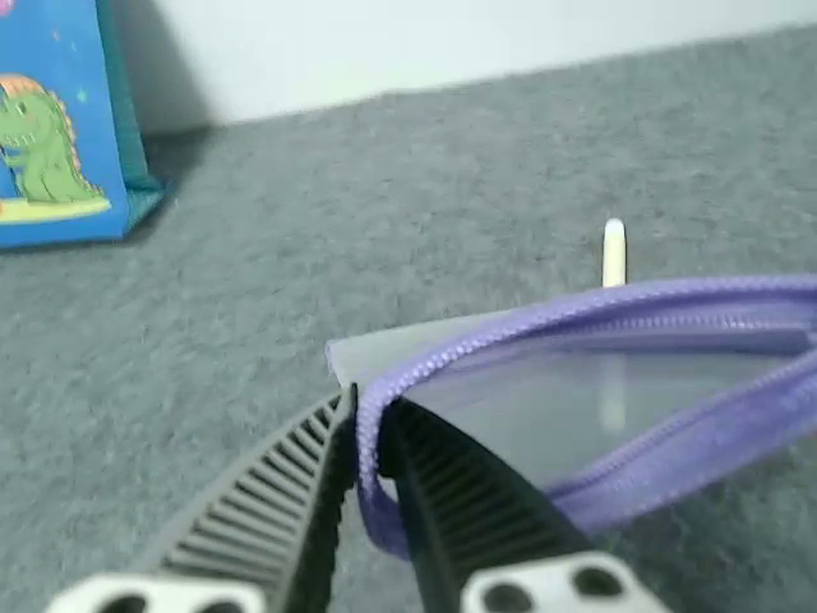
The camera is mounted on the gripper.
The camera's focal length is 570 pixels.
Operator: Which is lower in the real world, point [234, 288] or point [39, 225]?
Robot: point [234, 288]
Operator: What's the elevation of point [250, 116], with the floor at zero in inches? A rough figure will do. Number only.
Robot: 0
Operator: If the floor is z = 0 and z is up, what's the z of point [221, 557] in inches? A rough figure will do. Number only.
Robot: 7
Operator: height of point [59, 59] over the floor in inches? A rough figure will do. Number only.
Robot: 4
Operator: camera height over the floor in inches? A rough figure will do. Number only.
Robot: 10
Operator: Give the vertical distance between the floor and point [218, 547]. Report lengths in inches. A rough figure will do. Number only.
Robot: 7
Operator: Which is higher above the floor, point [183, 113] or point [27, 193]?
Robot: point [27, 193]
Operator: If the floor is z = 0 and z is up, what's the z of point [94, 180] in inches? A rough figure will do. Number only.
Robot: 2
